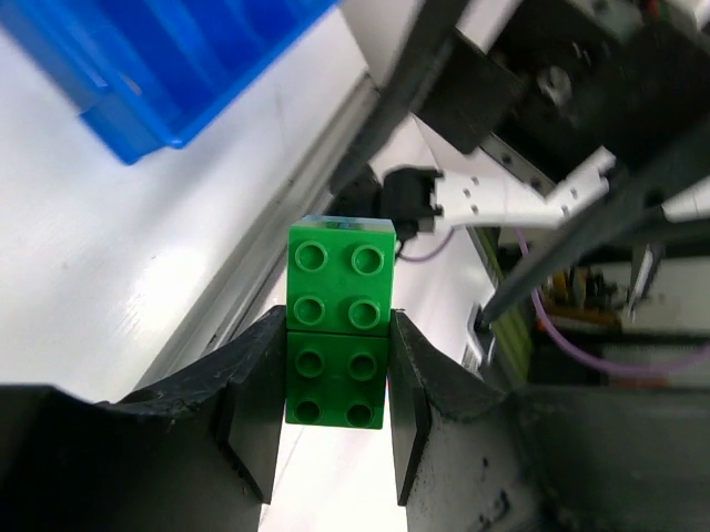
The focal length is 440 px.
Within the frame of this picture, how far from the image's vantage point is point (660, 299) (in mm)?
3874

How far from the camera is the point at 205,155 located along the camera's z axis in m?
0.450

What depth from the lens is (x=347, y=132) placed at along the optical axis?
0.678 m

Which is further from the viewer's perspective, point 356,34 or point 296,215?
point 356,34

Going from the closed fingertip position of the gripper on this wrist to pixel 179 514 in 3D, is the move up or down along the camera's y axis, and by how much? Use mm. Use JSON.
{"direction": "down", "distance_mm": 19}

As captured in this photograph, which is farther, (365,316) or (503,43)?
(503,43)

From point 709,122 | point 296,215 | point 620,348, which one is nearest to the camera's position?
point 709,122

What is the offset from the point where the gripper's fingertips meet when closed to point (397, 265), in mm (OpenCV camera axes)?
(78, -24, 589)

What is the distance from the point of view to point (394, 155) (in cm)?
74.2

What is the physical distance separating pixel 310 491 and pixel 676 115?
0.535m

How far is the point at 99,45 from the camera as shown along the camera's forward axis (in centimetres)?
36.7

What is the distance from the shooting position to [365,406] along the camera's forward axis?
5.35 inches

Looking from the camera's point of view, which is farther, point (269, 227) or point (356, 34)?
point (356, 34)

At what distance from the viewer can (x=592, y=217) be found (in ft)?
0.577

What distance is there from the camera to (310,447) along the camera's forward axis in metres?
0.546

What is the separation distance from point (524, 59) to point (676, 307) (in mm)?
4531

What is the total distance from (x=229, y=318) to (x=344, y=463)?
0.275 metres

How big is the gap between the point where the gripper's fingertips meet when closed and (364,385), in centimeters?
2.5

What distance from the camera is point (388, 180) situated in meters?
0.540

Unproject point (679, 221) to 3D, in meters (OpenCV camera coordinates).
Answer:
(0.329, -0.050, 0.437)

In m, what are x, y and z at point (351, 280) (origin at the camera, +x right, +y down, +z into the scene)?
(-0.001, 0.003, 0.130)

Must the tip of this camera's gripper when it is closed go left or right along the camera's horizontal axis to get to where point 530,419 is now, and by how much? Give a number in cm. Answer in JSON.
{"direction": "right", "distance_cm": 2.0}

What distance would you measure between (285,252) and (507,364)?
336.3 cm

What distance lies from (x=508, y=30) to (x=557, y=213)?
13.49 inches

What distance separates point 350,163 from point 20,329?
0.285m

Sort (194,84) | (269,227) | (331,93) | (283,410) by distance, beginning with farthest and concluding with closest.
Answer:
(331,93)
(269,227)
(194,84)
(283,410)

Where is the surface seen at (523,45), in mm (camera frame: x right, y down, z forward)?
(76, -101, 195)
